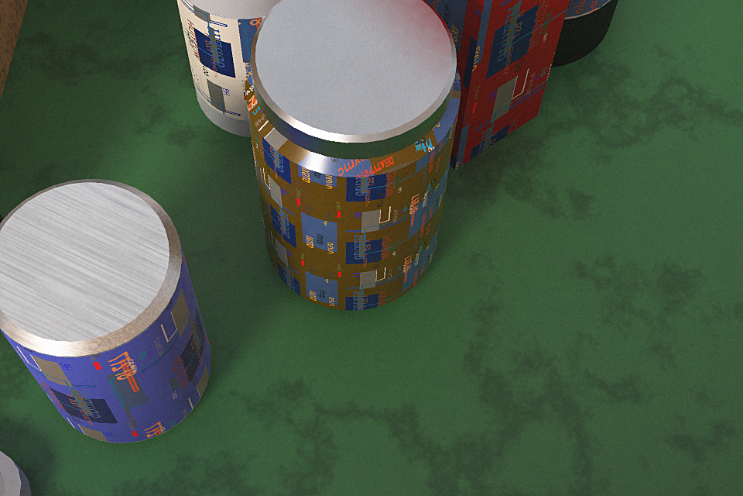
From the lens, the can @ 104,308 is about 15 inches away.
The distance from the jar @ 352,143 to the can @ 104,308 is 4 inches.
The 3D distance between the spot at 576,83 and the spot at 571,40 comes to 1 inch.
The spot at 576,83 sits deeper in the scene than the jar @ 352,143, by 8 inches.
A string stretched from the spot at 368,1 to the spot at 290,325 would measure 7 inches.
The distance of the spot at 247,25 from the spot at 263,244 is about 4 inches.
